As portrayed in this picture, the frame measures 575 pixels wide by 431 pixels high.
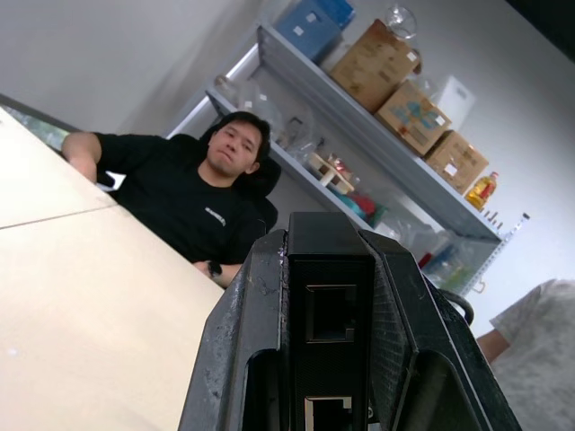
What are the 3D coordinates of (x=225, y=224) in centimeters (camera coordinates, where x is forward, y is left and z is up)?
(107.2, 18.0, -2.3)

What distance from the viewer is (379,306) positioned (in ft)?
0.23

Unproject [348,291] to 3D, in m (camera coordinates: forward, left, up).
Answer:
(0.075, -0.013, -0.016)

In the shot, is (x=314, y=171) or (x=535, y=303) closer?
(x=535, y=303)

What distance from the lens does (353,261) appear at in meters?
0.07

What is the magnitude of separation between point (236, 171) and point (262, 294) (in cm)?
107.2

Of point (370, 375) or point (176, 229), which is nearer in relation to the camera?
point (370, 375)

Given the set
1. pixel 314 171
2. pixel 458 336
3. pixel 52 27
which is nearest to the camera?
pixel 458 336

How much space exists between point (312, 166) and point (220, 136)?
62.3cm

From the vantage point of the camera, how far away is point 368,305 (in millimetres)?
76

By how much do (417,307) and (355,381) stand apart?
2.7 cm

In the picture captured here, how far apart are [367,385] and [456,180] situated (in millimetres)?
1618

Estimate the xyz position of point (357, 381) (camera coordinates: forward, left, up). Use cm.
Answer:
(7.8, -1.6, -3.6)

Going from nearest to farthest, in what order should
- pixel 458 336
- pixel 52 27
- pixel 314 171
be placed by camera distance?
pixel 458 336 < pixel 52 27 < pixel 314 171

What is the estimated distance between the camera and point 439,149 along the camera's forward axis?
148.9 centimetres

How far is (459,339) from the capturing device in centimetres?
6.0

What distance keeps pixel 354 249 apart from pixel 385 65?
1.58 metres

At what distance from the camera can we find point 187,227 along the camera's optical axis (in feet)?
3.32

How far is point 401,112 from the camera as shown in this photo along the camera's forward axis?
4.768 ft

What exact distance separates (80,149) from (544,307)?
115.2 cm

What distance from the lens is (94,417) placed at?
0.23 m

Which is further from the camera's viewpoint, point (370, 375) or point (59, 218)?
point (59, 218)

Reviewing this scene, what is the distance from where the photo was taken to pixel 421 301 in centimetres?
6.4
